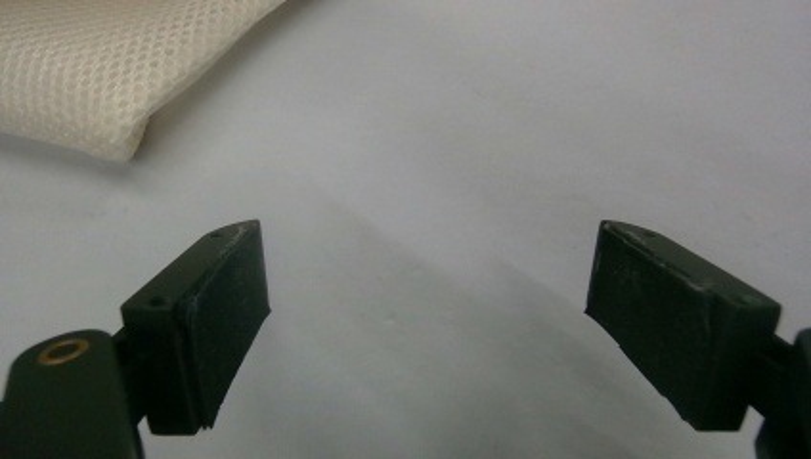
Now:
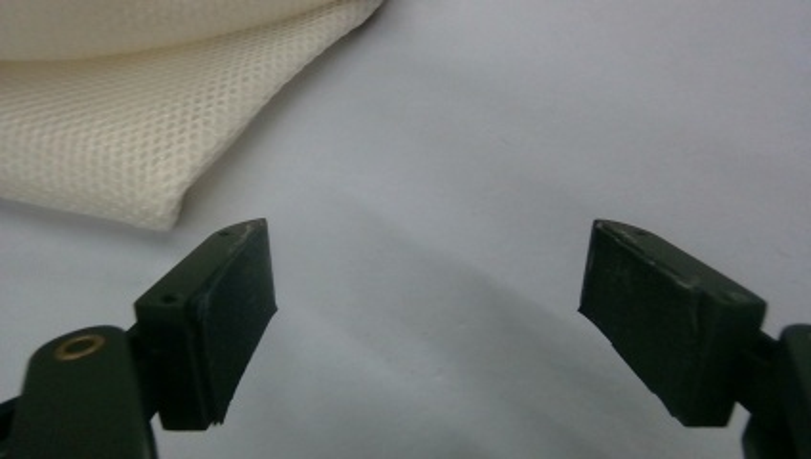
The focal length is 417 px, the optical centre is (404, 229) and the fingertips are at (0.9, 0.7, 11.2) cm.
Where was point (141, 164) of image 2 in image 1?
[96, 88]
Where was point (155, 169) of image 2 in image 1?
[111, 94]
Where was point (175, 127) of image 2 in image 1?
[134, 53]
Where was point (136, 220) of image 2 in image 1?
[89, 147]
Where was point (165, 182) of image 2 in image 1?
[120, 108]
